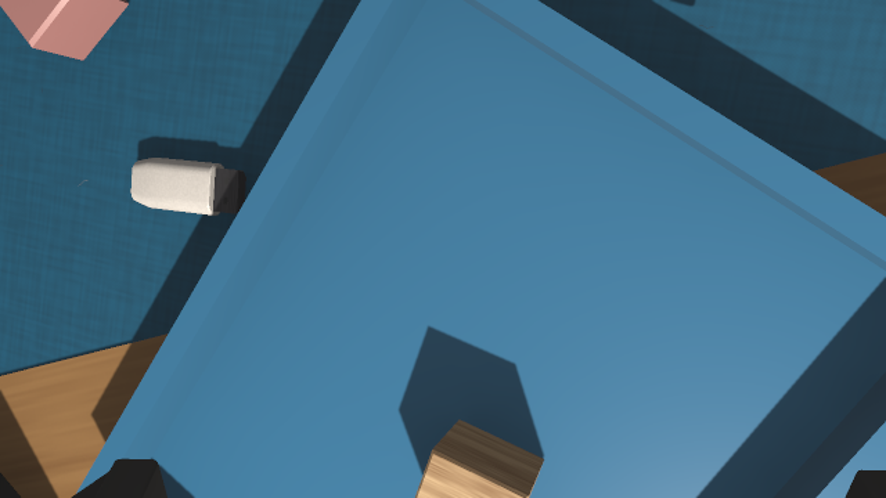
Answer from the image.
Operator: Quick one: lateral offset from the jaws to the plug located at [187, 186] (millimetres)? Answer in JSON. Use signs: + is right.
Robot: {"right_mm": -92}
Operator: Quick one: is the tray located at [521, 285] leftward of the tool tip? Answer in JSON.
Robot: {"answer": false}
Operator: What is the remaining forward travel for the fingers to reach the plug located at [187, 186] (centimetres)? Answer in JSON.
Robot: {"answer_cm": 13.5}
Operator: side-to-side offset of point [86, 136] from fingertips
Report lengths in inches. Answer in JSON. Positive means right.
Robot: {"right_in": -5.4}
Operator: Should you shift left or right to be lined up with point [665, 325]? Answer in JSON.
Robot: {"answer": "right"}
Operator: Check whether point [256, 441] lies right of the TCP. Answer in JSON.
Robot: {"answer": false}
